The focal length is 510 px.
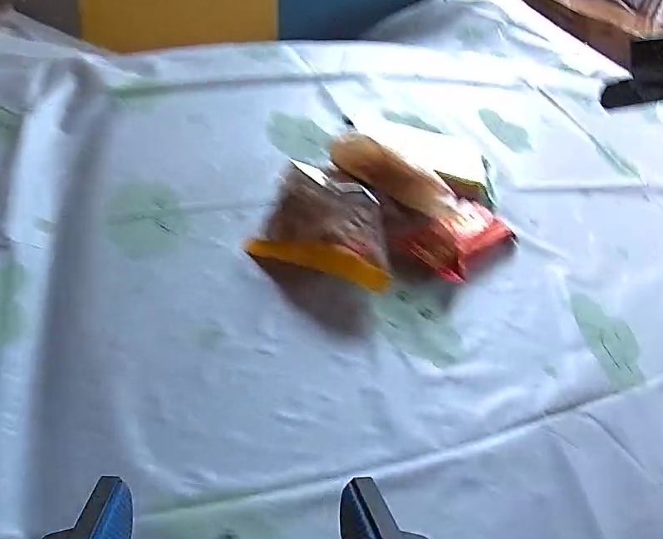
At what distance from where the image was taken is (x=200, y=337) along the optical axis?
215mm

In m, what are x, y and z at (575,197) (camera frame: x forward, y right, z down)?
(0.361, 0.189, -0.060)

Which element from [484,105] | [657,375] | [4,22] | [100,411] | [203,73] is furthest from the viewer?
[4,22]

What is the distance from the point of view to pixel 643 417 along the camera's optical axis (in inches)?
8.68

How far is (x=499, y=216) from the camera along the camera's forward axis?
0.323 meters

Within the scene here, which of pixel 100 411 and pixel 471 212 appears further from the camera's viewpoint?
pixel 471 212

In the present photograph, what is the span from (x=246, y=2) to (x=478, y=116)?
0.664m

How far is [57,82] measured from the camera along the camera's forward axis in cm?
38.4

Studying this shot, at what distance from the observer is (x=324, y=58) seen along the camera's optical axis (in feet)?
1.528

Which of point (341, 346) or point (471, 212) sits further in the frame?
point (471, 212)

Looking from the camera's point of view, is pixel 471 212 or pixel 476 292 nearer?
pixel 476 292

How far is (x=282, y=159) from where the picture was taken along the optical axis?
32.7cm

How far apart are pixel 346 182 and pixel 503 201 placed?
0.136m

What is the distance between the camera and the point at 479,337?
0.792 ft

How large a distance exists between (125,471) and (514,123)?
41.7 cm

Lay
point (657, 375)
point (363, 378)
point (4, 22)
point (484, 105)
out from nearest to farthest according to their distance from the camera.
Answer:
point (363, 378), point (657, 375), point (484, 105), point (4, 22)

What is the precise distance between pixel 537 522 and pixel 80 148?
0.350 metres

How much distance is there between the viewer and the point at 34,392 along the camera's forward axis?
0.186 metres

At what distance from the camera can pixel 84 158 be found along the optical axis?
0.312 meters

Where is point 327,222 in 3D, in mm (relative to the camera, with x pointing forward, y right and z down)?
(243, -1, -22)

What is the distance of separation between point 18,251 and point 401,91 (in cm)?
33.7

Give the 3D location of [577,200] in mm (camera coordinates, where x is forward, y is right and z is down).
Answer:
(358, 190, -58)

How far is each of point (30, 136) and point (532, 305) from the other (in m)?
0.347
